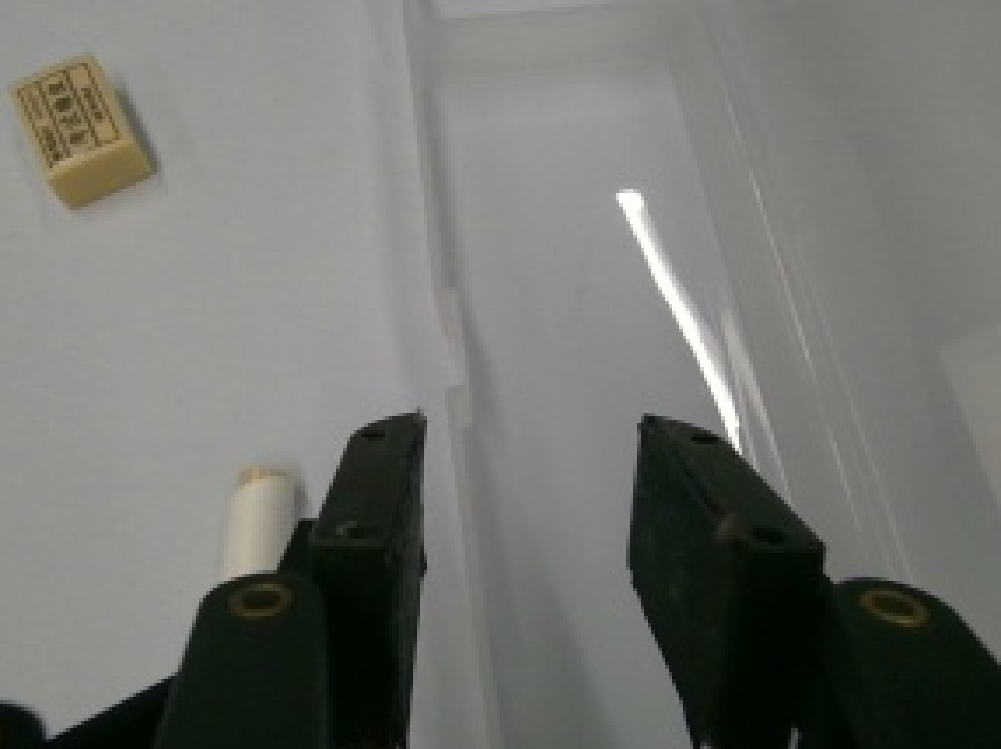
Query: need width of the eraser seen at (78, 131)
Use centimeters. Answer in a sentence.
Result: The eraser seen at (78, 131) measures 2.3 cm across.
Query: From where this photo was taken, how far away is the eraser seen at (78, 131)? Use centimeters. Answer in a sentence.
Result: The estimated depth of the eraser seen at (78, 131) from the camera is 18.1 cm.
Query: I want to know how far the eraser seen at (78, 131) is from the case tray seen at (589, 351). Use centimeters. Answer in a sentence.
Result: The distance of the eraser seen at (78, 131) from the case tray seen at (589, 351) is about 13.2 cm.
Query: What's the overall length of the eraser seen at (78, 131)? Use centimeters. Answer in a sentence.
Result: The length of the eraser seen at (78, 131) is about 3.5 cm.
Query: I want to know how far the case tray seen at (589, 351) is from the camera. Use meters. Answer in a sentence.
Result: Looking through the camera, the case tray seen at (589, 351) is about 0.171 m away.
